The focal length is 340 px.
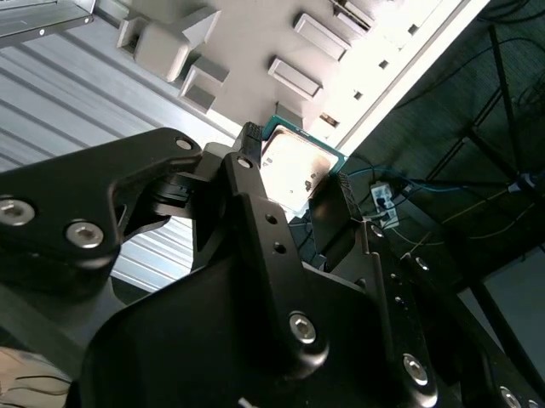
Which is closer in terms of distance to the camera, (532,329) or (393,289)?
(393,289)

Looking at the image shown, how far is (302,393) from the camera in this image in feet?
0.20

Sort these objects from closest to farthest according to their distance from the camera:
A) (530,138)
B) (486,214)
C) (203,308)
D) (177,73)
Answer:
1. (203,308)
2. (177,73)
3. (530,138)
4. (486,214)

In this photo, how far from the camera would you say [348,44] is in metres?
0.33

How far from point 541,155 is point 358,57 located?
1.35 m

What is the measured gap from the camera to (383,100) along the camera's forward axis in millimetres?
369

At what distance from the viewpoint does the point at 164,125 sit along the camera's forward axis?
15.81 inches

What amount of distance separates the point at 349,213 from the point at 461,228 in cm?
159.4

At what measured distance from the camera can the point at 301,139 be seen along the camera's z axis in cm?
14.1

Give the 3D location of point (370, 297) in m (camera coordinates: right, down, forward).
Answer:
(0.027, 0.027, 0.093)

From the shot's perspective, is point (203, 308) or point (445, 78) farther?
point (445, 78)

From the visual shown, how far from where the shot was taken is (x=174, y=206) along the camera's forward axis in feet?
0.35

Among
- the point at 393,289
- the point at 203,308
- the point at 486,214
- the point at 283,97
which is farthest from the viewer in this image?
the point at 486,214

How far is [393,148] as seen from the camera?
1.31 meters

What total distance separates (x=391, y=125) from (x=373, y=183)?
0.26 metres

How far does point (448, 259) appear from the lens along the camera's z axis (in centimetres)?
159.5

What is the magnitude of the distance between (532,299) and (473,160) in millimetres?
523

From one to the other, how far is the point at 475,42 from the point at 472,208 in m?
0.68

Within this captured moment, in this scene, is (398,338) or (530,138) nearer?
(398,338)

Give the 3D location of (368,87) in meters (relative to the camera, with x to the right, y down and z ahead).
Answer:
(0.105, -0.125, 0.364)

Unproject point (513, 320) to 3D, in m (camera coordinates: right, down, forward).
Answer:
(0.803, 0.391, 1.104)

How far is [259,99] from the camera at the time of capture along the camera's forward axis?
369 mm

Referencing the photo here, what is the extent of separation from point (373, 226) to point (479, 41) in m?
1.26
